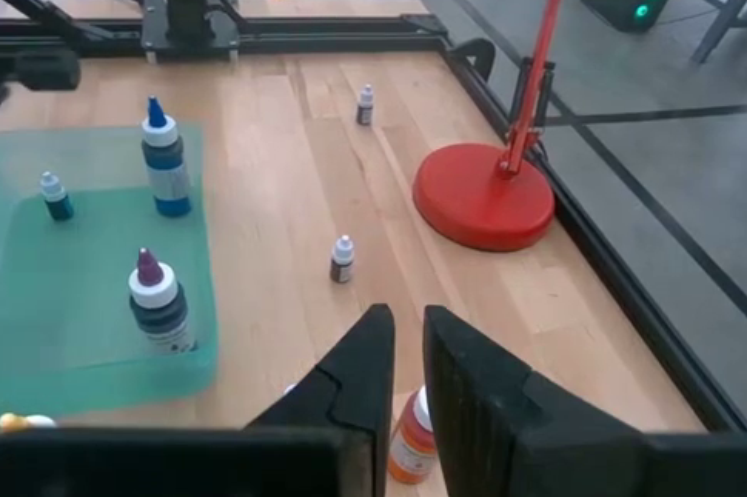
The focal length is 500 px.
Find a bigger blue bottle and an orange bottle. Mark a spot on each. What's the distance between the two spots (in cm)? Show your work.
Bigger blue bottle: at (170, 183), depth: about 44.9 cm
Orange bottle: at (413, 440), depth: about 30.3 cm
Gap across the image: about 26.7 cm
Depth gap = 44.9 - 30.3 = 14.6 cm
Total distance = sqrt(gap across the image^2 + depth gap^2) = sqrt(26.7^2 + 14.6^2) = 30.4 cm
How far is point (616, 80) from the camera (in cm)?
287.7
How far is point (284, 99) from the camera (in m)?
0.636
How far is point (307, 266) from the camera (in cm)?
45.3
